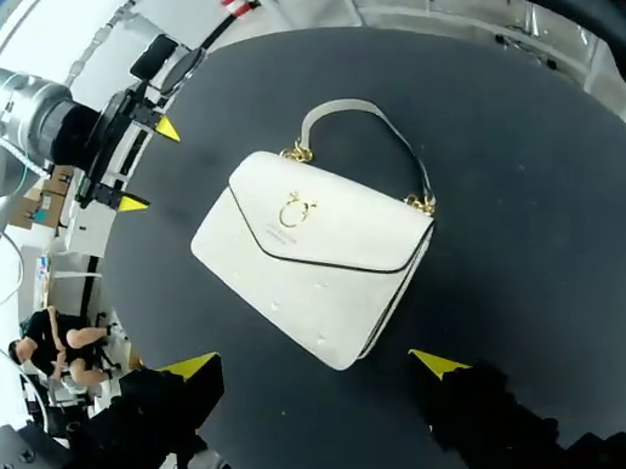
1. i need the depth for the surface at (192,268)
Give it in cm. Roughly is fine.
33 cm
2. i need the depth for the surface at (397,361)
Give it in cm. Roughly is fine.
19 cm
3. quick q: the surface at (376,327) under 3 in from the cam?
no
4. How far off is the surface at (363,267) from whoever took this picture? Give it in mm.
170 mm
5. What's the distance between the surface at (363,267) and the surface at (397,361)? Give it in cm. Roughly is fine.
10 cm
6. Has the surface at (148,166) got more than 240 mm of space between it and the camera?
yes
